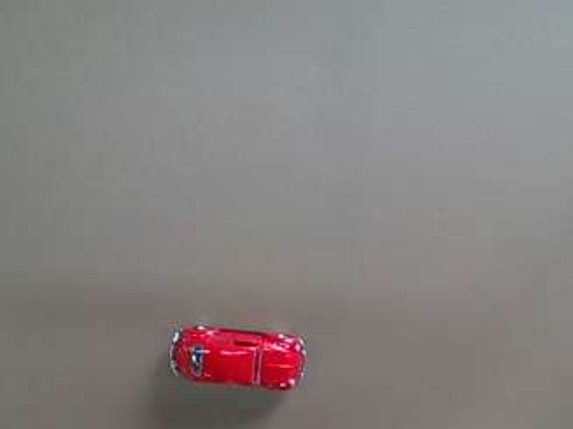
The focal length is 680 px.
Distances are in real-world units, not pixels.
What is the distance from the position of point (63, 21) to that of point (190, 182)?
0.530ft

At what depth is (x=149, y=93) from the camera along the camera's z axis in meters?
0.564

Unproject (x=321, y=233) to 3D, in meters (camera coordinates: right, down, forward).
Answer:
(0.029, 0.017, 0.578)

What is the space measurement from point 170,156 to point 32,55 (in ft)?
0.447

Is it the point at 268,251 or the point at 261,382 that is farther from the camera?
the point at 268,251

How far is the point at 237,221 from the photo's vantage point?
0.573m

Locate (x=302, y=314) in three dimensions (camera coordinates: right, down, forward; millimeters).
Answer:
(13, 86, 579)

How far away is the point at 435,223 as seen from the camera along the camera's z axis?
58.4cm

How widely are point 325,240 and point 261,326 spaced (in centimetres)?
9.1

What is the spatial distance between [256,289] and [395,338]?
128mm

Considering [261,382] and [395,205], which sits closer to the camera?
[261,382]

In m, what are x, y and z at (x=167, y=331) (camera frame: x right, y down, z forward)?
(-0.102, 0.101, 0.573)

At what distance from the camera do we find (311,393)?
583mm

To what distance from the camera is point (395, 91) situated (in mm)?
577

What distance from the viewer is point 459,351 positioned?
59.0 cm

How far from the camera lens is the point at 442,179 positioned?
58.3 centimetres

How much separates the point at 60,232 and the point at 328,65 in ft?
0.854

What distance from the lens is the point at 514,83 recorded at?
0.584 metres

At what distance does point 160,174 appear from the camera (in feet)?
1.861

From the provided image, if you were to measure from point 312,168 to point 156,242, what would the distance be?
0.144m
